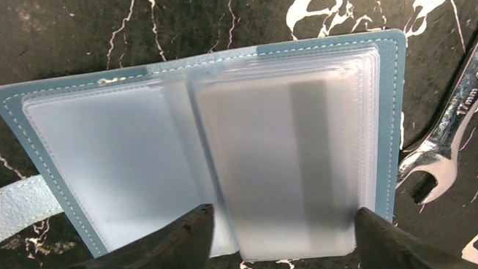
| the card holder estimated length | 157 mm |
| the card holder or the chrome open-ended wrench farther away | The chrome open-ended wrench |
